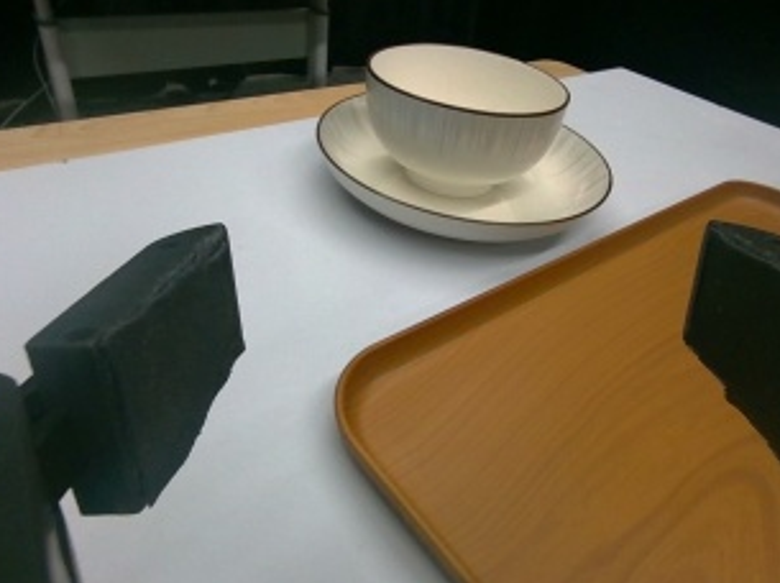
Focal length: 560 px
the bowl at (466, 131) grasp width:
0.102 meters
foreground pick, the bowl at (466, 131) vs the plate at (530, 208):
the bowl
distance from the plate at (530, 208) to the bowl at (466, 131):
0.082 meters
